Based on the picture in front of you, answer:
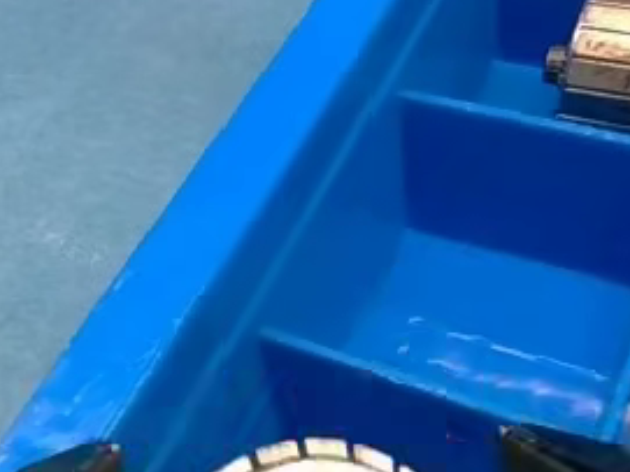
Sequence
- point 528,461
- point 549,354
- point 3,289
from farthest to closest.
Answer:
point 3,289 > point 549,354 > point 528,461

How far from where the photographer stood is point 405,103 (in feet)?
0.537

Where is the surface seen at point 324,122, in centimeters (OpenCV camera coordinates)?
(0.1, -1.7, 13.9)

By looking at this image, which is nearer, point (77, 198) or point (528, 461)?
point (528, 461)

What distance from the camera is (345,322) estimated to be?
164 millimetres

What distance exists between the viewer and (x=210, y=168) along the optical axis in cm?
13.0

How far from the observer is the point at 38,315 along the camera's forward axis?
18.7 cm

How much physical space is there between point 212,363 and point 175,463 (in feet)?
0.047

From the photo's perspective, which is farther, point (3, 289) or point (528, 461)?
point (3, 289)

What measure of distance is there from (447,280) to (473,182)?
0.019 m

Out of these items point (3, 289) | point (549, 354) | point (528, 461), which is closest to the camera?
point (528, 461)

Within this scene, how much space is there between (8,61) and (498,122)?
5.61 inches

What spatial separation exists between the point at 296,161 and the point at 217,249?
2.0 cm

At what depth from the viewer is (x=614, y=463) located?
0.090 m

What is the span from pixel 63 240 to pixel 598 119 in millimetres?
113

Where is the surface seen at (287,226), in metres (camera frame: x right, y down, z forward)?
(-0.004, -0.001, 0.134)

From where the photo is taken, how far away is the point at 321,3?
15.3 centimetres

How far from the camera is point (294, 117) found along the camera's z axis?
136 millimetres

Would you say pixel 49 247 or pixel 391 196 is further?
pixel 49 247

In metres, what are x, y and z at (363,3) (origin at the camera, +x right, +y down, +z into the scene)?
(0.008, -0.037, 0.153)

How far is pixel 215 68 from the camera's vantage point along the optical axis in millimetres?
234

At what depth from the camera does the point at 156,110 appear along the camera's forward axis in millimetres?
226
